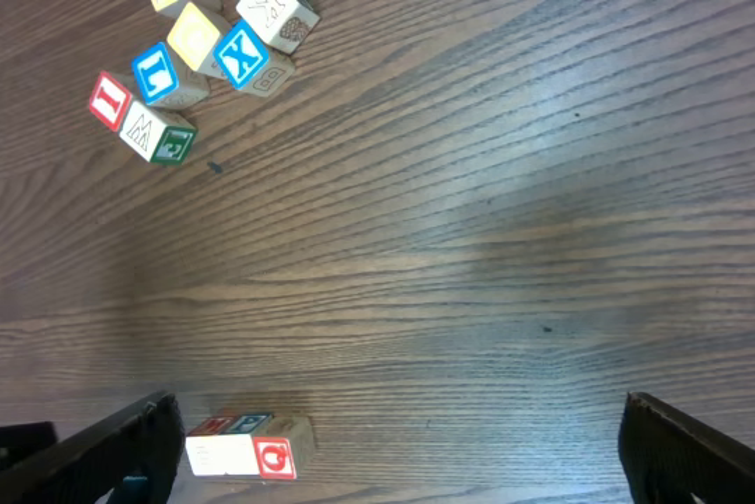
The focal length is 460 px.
<question>Would a small rightward shift of the gripper, as seen by the wrist camera, take it away from or toward the pale block seen at (x=199, y=30)?</question>
<answer>away from</answer>
<question>For someone looking through this camera's viewfinder, is the cube seen at (x=257, y=69) on their right or left?</question>
<answer>left</answer>
